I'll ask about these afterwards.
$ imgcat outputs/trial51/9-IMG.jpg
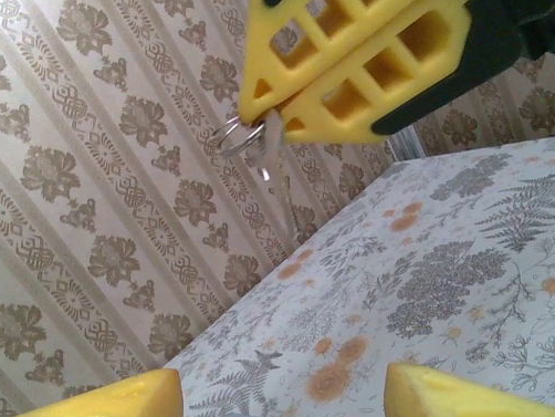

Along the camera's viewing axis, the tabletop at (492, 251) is 447 millimetres out.
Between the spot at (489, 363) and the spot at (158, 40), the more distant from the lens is the spot at (158, 40).
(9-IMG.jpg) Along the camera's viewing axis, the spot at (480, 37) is 97 millimetres out.
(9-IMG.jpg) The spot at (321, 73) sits 110 millimetres from the camera.
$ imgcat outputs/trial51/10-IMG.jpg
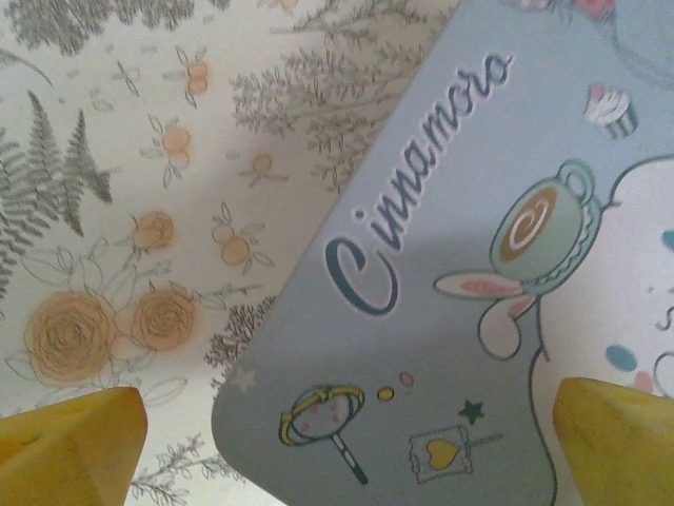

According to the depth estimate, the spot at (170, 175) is 190 millimetres from the camera.
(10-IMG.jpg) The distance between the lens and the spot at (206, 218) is 187 millimetres.
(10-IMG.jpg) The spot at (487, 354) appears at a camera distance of 102 millimetres.
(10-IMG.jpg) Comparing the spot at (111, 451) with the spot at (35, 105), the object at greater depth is the spot at (35, 105).
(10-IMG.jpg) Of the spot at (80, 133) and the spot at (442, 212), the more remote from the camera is the spot at (80, 133).
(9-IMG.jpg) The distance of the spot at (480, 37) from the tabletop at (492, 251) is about 402 millimetres.
